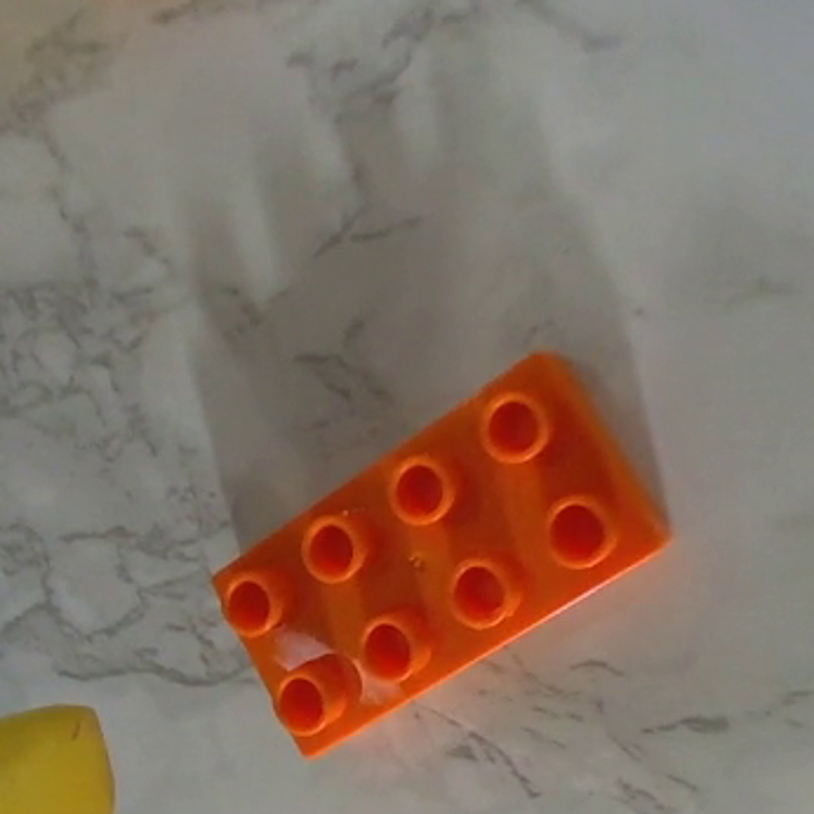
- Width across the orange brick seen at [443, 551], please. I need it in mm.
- approx. 30 mm
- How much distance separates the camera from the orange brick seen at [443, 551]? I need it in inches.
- approx. 5 in
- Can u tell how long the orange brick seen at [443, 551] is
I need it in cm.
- approx. 6 cm
